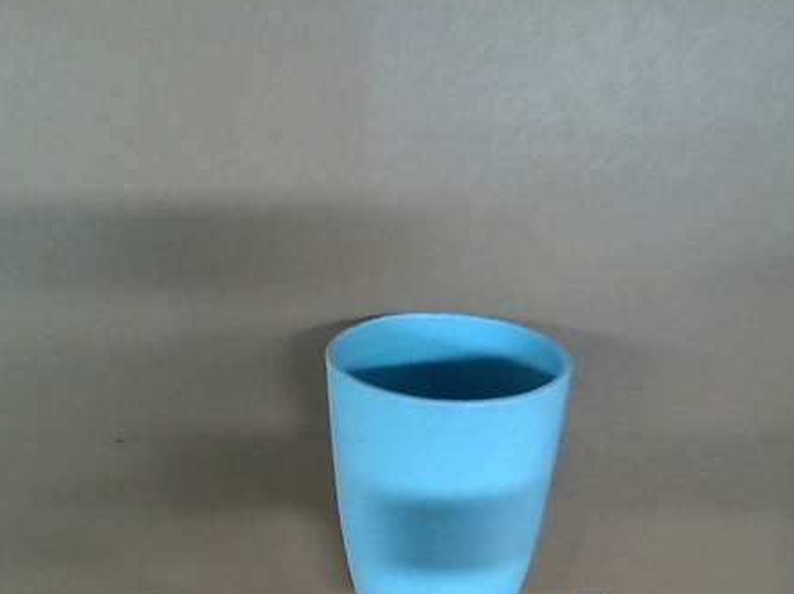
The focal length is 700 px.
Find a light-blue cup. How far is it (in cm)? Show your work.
Pixel: (418, 535)
Endpoints: (337, 487), (548, 487)
Size in the image = 548 − 337 = 211 px
Physical size ≈ 7.0 cm
Depth = focal length × physical size ÷ size in the image = 700 × 7.0 ÷ 211 = 23.2 cm
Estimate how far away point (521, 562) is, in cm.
23.7
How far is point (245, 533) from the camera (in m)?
0.283
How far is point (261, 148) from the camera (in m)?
0.239
